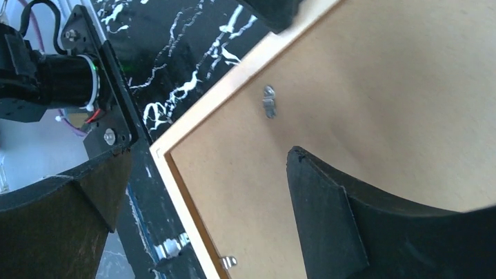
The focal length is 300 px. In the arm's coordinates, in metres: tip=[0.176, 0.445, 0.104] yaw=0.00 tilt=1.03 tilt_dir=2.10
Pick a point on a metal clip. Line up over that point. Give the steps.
Metal clip: at (269, 103)
Spot straight below the gripper: (278, 138)
Offset right in the image ≈ -0.006 m
Offset up in the image ≈ 0.023 m
Image right, in the arm's axes = (cos(yaw), sin(yaw)) = (cos(0.00), sin(0.00)) = (1.000, 0.000)
Image up, in the arm's axes = (-sin(yaw), cos(yaw)) = (0.000, 1.000)
Move = offset right × image right + offset up × image up = -0.006 × (1.000, 0.000) + 0.023 × (0.000, 1.000) = (-0.006, 0.023) m
Goal = tip + move = (0.176, 0.445) + (-0.006, 0.023) = (0.170, 0.468) m
Length of the move = √((-0.006)² + 0.023²) = 0.024 m
Lined up before moving (within 0.02 m)? 0.024 ≥ 0.02, so no
